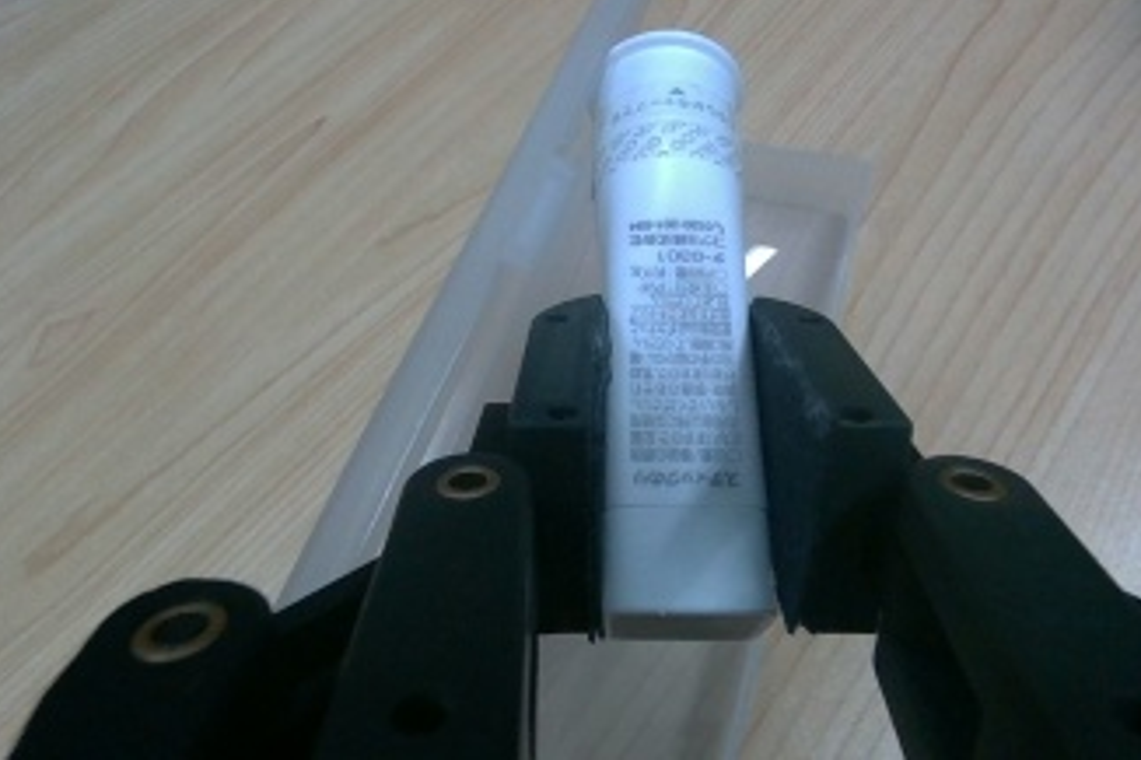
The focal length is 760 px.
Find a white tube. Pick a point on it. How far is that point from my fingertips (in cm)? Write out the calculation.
Where the fingertips would meet: at (670, 390), depth ≈ 11.4 cm
White tube: at (691, 593), depth ≈ 8.5 cm
Ahead = object depth - fingertip depth = 8.5 - 11.4 = -2.9 cm
Right of the fingertips ≈ 0.0 cm
Down from the fingertips ≈ 2.1 cm
Distance = √(ahead² + right² + down²) = √((-2.9)² + 0.0² + 2.1²) = 3.6 cm
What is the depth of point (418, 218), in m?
0.224
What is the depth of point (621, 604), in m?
0.084
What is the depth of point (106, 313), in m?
0.218
